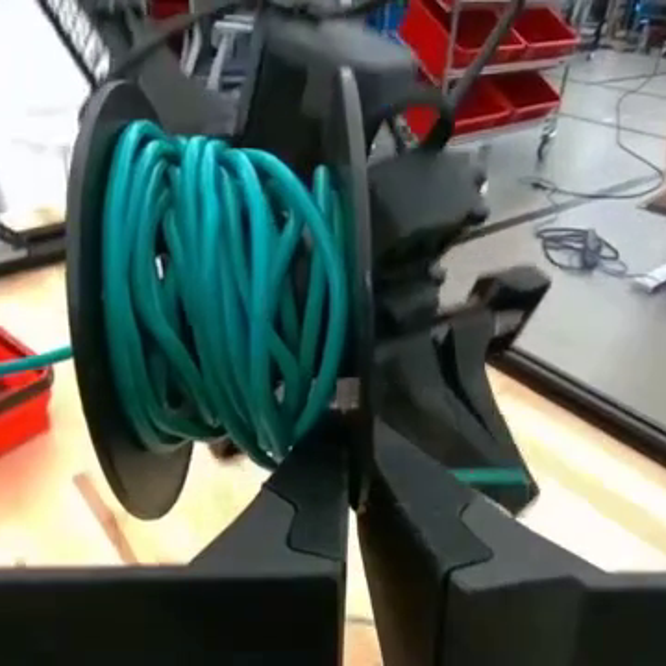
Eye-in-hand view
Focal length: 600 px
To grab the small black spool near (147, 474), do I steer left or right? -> Should be left.
